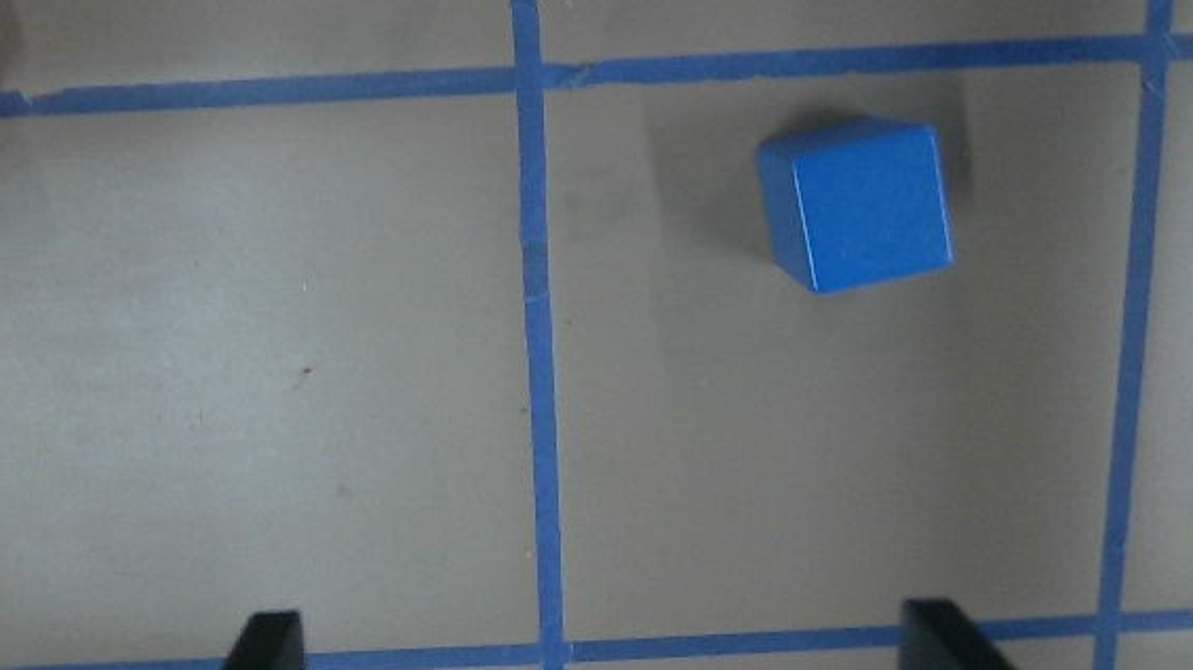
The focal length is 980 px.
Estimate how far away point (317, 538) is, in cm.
40.5
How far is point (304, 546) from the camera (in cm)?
40.6
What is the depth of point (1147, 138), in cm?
37.5
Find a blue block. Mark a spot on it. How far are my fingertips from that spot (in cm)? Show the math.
Where the fingertips would meet: at (594, 626), depth: about 16.0 cm
Blue block: at (852, 190), depth: about 32.8 cm
Ahead = object depth - fingertip depth = 32.8 - 16.0 = 16.8 cm
Right of the fingertips: about 9.8 cm
Down from the fingertips: about -8.6 cm
Straight-line distance = sqrt(ahead^2 + right^2 + down^2) = sqrt(16.8^2 + 9.8^2 + (-8.6)^2) = 21.3 cm
